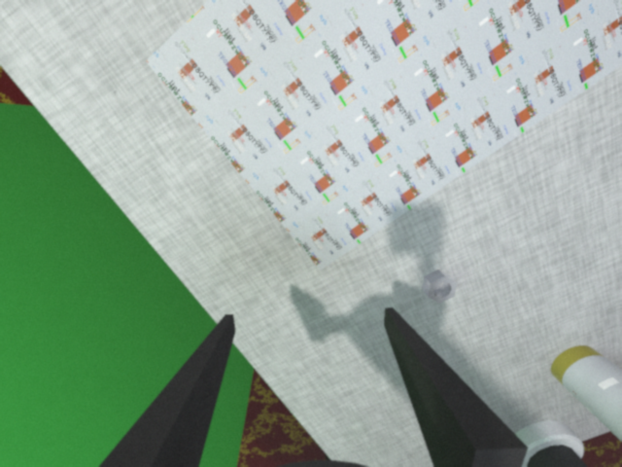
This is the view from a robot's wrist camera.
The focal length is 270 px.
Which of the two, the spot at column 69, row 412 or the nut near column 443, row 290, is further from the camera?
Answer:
The spot at column 69, row 412 lies farther out.
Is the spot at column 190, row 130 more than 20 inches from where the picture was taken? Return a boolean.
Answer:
False
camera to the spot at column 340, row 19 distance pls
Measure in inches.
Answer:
The depth is 7.4 inches.
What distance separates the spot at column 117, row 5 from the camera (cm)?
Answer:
17.8 centimeters or so.
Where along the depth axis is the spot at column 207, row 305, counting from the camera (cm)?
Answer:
The camera is 26.3 centimeters from the spot at column 207, row 305.
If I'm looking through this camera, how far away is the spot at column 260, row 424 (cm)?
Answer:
I'd say 166.7 centimeters.
